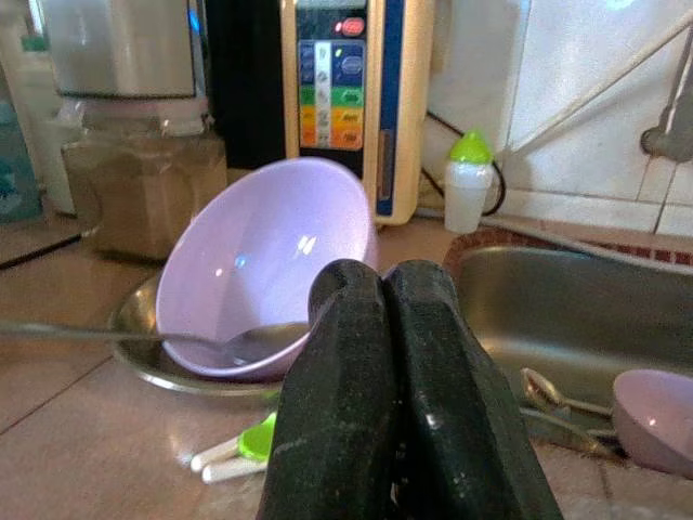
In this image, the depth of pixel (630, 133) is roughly 49.9 centimetres.
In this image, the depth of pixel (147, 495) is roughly 18.6 centimetres.
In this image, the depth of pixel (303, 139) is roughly 44.5 centimetres.
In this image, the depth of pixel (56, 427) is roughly 22.0 centimetres.
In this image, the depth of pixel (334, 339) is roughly 6.6 centimetres.
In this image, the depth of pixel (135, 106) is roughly 34.5 centimetres.
